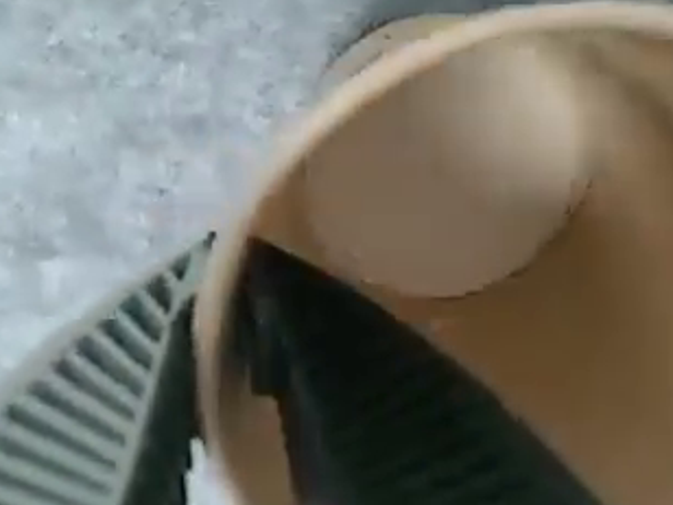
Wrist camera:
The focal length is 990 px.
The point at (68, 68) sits 17.4 cm from the camera.
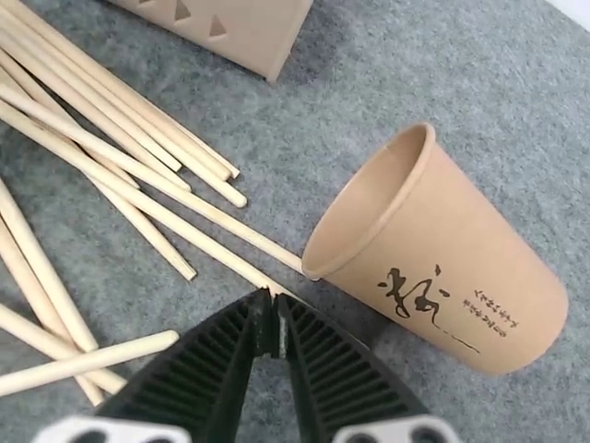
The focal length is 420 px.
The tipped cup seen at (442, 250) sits 12.3 cm from the camera.
